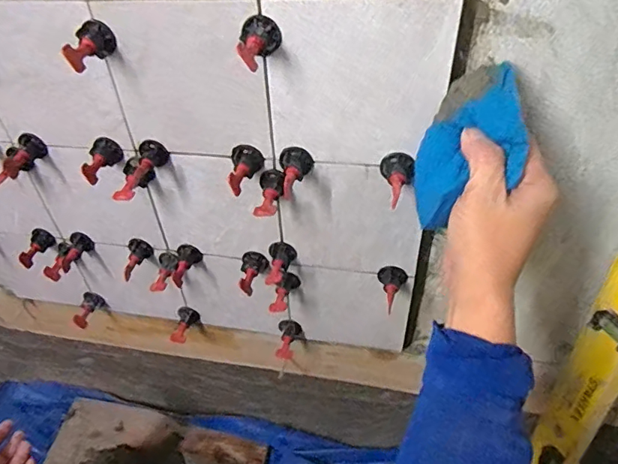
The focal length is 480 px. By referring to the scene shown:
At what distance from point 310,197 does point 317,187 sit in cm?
1.6

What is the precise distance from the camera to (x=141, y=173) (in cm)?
48.6

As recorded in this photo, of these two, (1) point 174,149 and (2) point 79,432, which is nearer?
(1) point 174,149

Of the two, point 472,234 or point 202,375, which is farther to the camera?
point 202,375

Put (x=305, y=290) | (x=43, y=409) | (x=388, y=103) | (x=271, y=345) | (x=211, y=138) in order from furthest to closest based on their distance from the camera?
(x=43, y=409)
(x=271, y=345)
(x=305, y=290)
(x=211, y=138)
(x=388, y=103)

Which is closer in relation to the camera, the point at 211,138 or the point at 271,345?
the point at 211,138

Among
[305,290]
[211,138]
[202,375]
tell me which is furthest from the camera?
[202,375]

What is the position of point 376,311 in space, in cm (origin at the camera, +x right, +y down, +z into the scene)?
(8.2, 9.8, 60.4)

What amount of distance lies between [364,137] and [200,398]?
684 millimetres

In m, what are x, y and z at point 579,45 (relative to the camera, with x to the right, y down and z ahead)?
(0.201, -0.139, 0.380)

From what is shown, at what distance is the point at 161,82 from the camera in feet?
1.44

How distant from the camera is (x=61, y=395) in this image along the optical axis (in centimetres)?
100.5

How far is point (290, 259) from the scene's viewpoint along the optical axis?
561 mm

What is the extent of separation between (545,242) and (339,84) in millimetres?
276

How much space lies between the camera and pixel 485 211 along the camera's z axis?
35.8 cm

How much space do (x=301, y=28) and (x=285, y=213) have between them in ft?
0.65

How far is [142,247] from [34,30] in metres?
0.27

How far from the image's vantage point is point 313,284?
0.59m

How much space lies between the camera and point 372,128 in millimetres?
430

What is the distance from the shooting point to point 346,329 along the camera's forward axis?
0.65 meters

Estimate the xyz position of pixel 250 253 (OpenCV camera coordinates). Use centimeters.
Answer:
(-7.0, 2.5, 57.4)

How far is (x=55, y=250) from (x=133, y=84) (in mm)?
319

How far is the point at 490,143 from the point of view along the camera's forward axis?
14.61 inches
